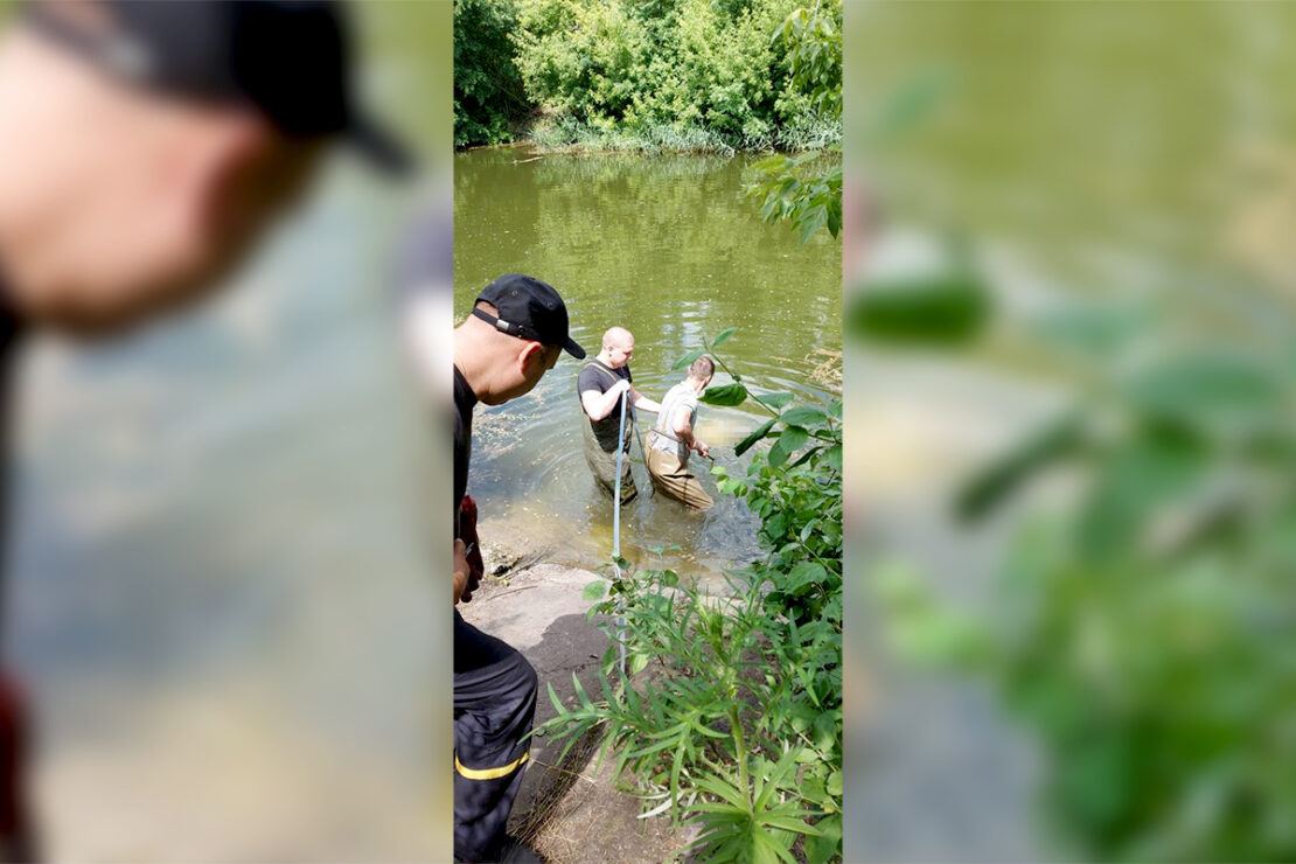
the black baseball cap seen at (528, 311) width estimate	0.15 meters.
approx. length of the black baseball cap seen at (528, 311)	0.28 meters.
